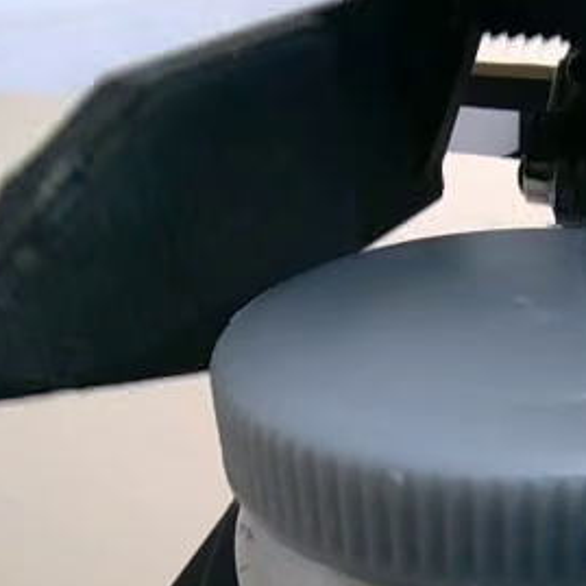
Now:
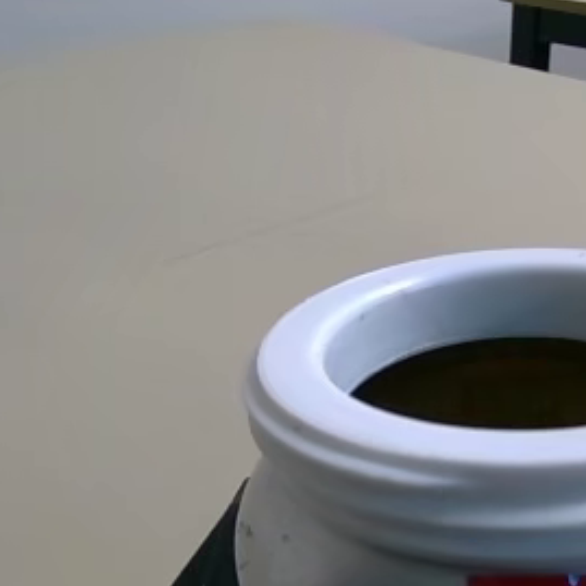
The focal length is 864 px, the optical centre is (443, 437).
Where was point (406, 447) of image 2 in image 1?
moved
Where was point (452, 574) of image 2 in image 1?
moved
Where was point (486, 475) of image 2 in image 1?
moved
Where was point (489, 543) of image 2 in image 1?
moved
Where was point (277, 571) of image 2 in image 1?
on the gripper
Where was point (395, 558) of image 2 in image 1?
moved
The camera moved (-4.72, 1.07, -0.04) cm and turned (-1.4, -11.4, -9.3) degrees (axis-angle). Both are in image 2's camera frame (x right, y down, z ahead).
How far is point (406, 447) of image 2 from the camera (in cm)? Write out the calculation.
Match in image 1: it moved, so can't triangulate
Depth by eye ≈ 6.9 cm
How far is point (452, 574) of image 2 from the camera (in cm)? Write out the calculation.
Match in image 1: it moved, so can't triangulate
Depth by eye ≈ 7.2 cm
